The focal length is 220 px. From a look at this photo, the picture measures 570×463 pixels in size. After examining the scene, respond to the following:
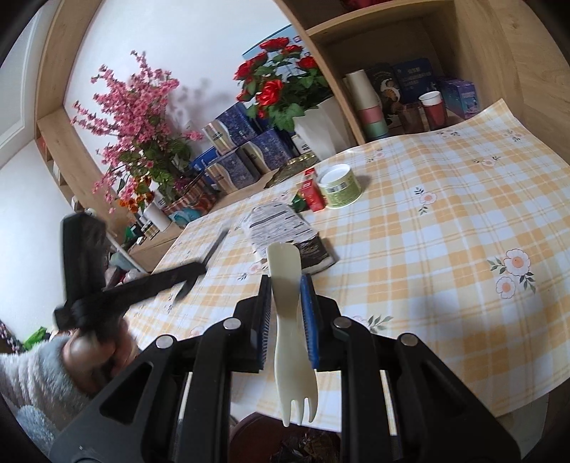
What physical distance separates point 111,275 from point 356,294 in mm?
2084

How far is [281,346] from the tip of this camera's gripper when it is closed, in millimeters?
35

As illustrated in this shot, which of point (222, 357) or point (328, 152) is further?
point (328, 152)

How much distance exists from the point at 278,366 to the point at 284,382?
0.42 inches

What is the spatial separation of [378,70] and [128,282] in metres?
0.794

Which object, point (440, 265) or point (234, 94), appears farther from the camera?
point (234, 94)

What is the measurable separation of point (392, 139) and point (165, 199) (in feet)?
4.196

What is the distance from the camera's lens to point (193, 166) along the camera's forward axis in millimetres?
1111

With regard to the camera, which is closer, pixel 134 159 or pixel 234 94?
pixel 234 94

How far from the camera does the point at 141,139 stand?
0.868m

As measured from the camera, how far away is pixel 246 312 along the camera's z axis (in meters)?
0.088

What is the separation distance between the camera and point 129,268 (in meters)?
1.618

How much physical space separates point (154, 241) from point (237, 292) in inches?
47.95

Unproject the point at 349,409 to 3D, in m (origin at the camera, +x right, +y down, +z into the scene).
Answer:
(0.017, 0.048, 0.041)

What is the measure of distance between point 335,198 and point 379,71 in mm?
512

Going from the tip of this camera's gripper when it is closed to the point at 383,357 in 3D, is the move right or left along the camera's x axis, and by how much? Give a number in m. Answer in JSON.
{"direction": "right", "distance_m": 0.034}

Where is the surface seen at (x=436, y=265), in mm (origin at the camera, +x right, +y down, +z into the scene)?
(176, 44, 210)

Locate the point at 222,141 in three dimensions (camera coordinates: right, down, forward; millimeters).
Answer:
(-271, -375, 866)

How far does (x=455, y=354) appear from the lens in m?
0.129

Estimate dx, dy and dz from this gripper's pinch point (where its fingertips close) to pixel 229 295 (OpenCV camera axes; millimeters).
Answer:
(-101, 83, 244)

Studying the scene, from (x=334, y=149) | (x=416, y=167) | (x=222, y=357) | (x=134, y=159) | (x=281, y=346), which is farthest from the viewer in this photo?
(x=134, y=159)

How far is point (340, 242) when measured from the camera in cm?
33.2

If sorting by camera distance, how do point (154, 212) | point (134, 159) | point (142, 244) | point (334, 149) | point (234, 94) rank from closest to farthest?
point (334, 149)
point (234, 94)
point (134, 159)
point (154, 212)
point (142, 244)

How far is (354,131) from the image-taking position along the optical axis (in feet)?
1.674

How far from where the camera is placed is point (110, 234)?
1.467 m

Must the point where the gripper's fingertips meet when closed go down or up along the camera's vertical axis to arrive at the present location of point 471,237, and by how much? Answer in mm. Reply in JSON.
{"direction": "up", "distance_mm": 25}

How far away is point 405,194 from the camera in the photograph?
32.9 cm
